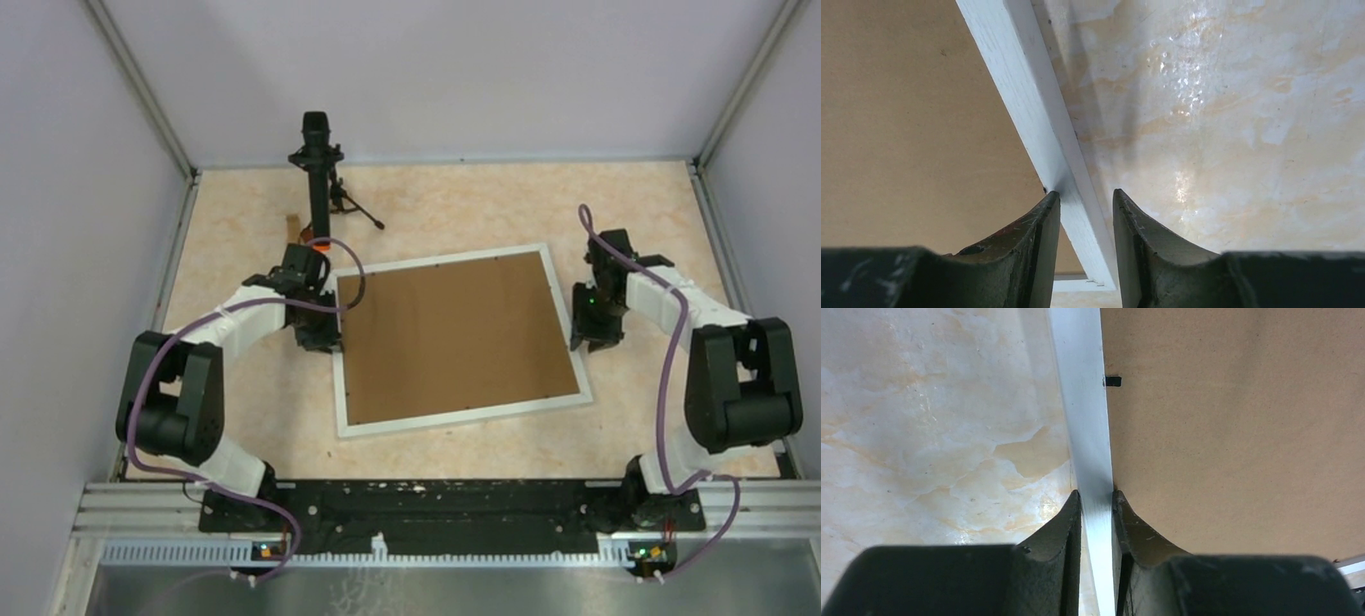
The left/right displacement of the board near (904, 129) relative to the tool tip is 9.9 cm left.
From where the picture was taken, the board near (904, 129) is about 15.0 cm away.
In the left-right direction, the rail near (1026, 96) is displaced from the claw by 2.4 cm left.
